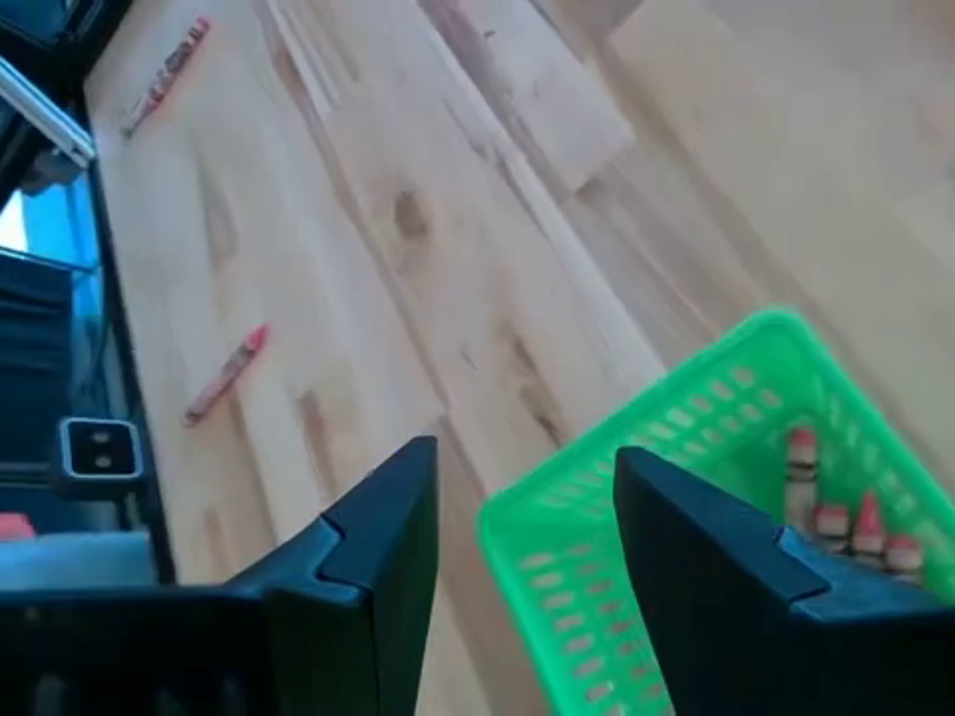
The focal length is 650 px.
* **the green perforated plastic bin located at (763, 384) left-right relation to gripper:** right
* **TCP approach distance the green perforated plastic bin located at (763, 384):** 0.08m
